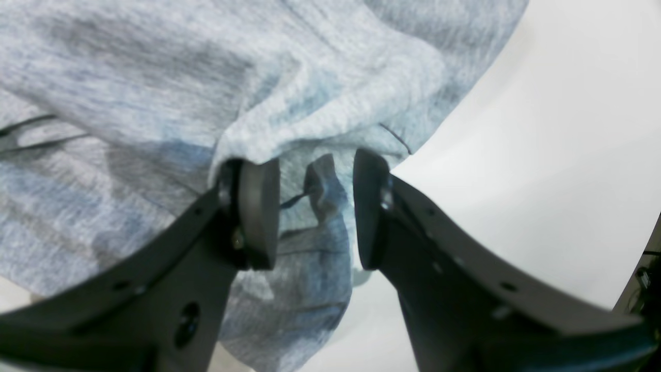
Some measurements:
**Question:** distance camera the point at column 41, row 44
Use millimeters. A rough figure will do.
**Answer:** 91 mm.

**Question:** Looking at this photo, would you say the point at column 63, row 152 is nearer to the camera than the point at column 347, row 324? (yes/no)
**Answer:** Yes.

**Question:** I want to know how far the point at column 86, row 190 is from the camera. Use millimeters. A rough figure will do.
**Answer:** 112 mm.

